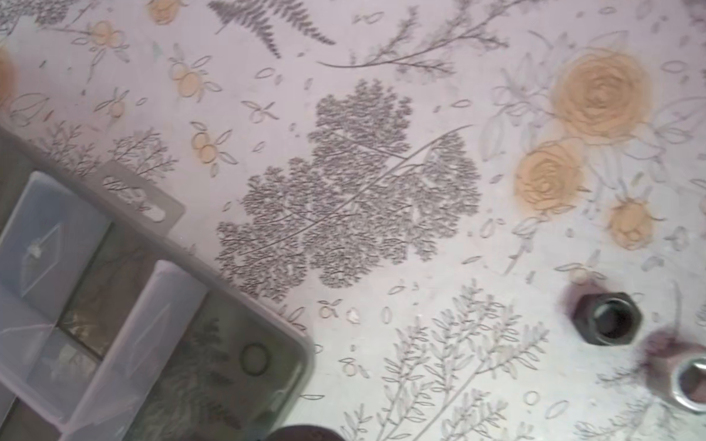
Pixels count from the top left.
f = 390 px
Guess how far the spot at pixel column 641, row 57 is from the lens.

0.197 metres.

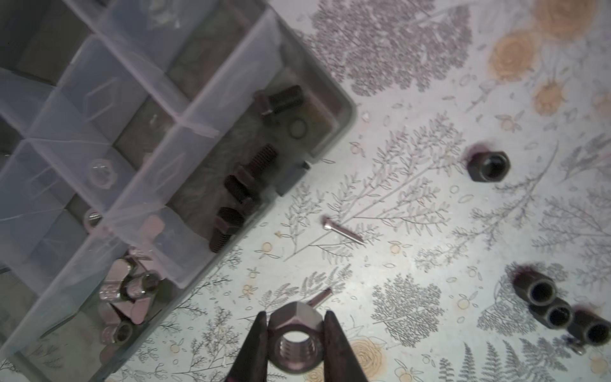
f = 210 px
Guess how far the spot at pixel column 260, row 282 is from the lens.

0.186 metres.

